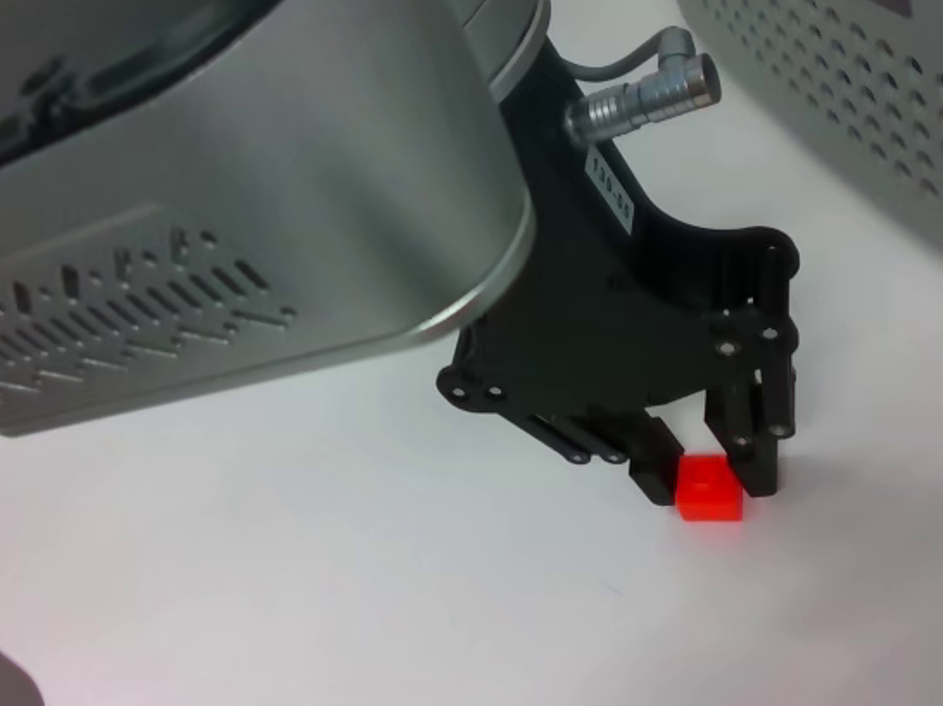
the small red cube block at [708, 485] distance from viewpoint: 11.0 inches
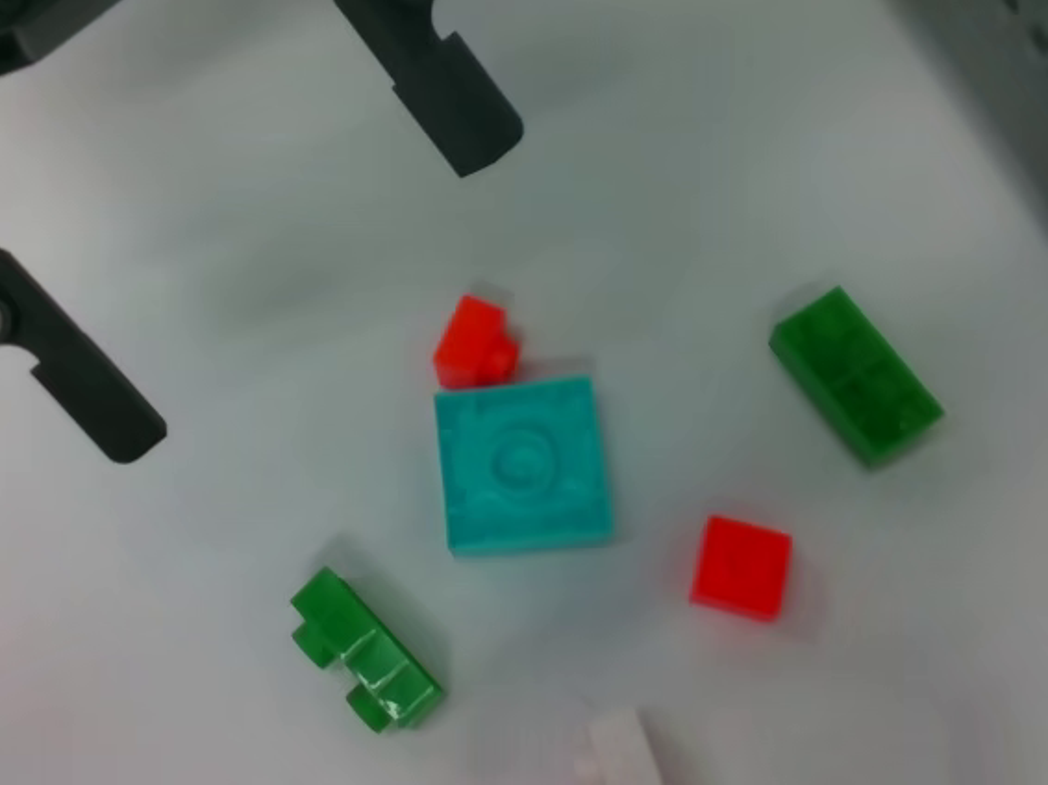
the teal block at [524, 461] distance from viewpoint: 8.6 inches
